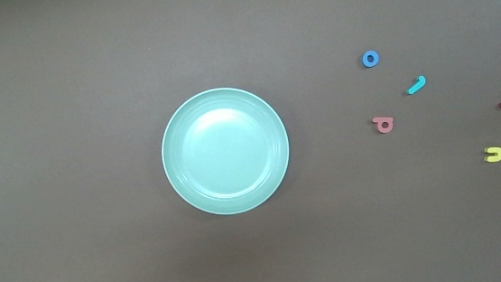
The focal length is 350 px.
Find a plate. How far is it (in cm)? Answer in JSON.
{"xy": [225, 143], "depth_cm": 56.1}
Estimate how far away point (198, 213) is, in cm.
58.0
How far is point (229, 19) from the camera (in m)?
0.549
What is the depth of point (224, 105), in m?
0.552
